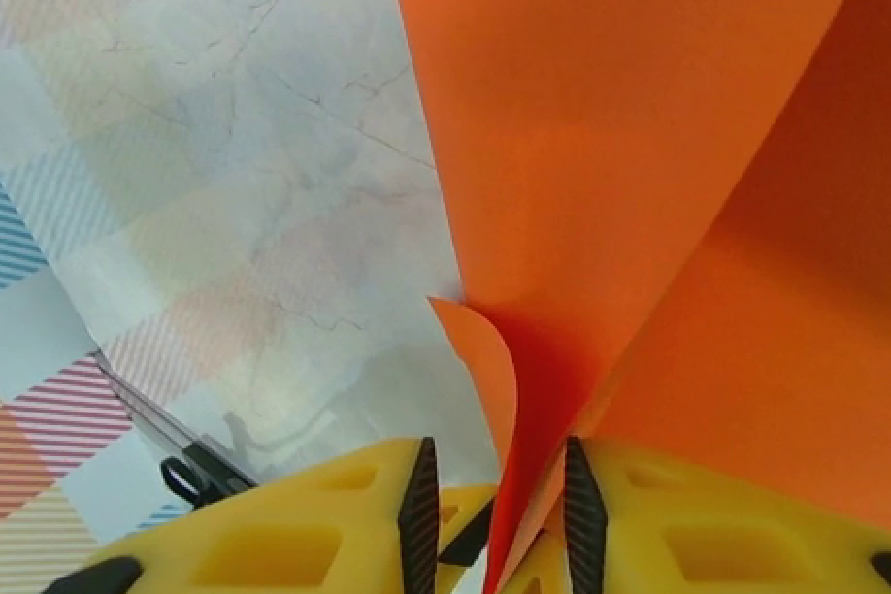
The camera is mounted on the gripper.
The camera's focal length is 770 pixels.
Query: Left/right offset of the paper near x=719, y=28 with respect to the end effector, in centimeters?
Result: Right 2.7 cm.
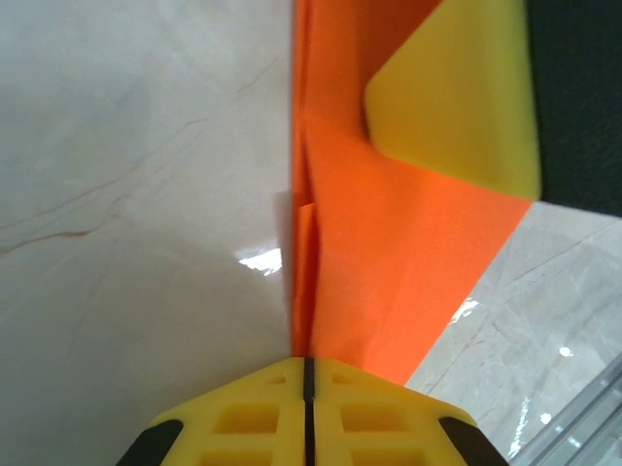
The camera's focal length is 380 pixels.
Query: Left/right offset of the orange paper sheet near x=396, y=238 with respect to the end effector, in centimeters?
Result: Right 2.2 cm.
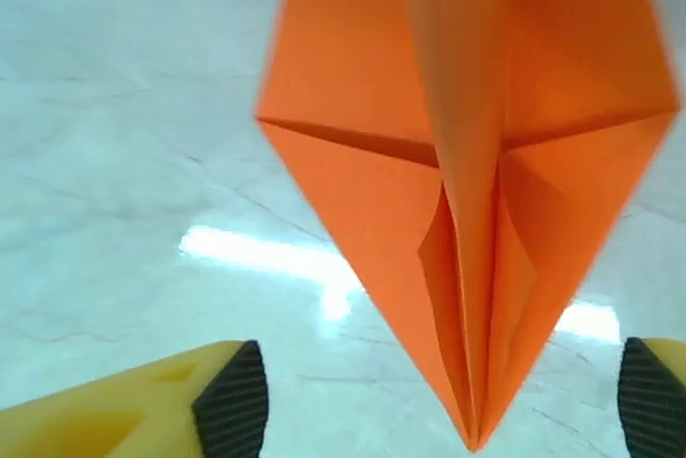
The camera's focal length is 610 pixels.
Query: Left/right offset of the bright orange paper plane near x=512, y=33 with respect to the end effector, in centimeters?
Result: Right 1.9 cm.
